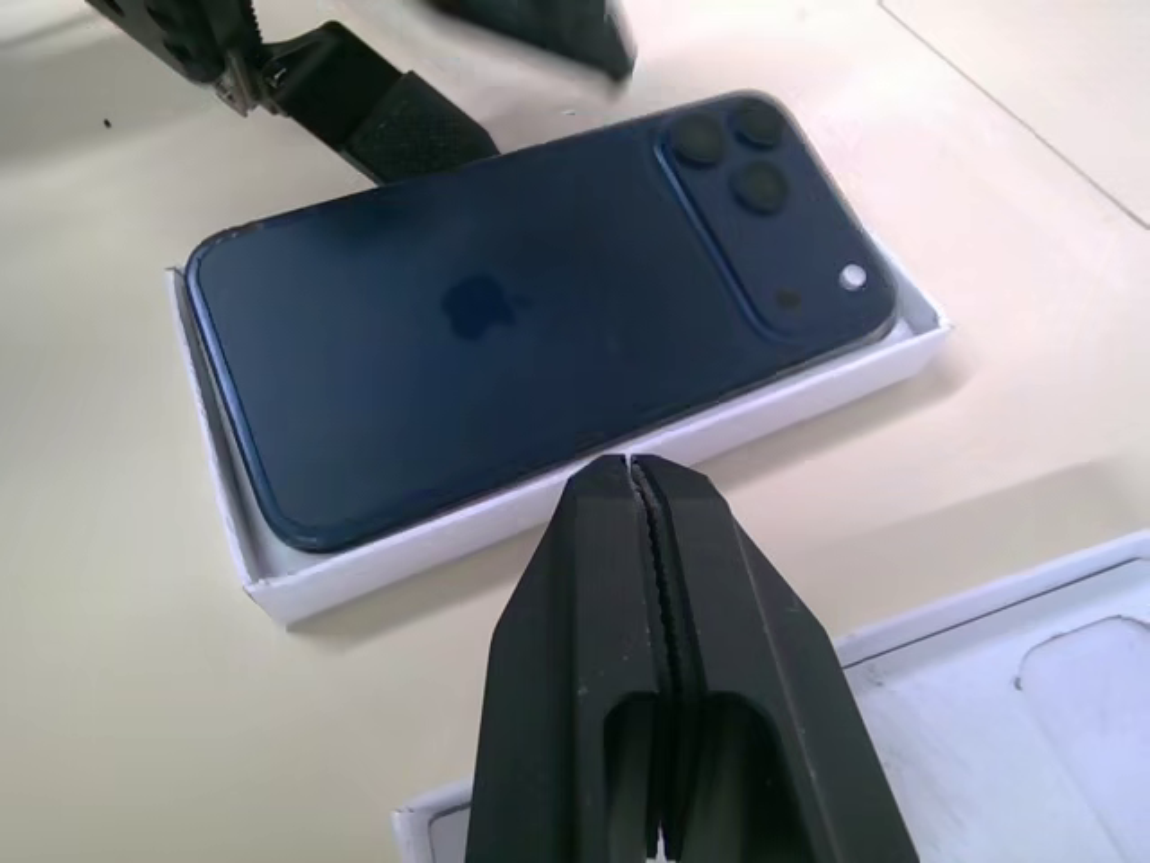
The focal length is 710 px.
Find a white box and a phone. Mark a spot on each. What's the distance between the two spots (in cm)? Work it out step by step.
White box: at (293, 583), depth ≈ 13.8 cm
Phone: at (486, 331), depth ≈ 15.7 cm
Offset across the image ≈ 6.3 cm
Depth offset = 15.7 - 13.8 = 1.9 cm
Distance = √(offset across the image² + depth offset²) = √(6.3² + 1.9²) = 6.6 cm
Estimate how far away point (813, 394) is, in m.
0.173
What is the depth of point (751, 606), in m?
0.066
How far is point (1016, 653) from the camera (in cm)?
14.1
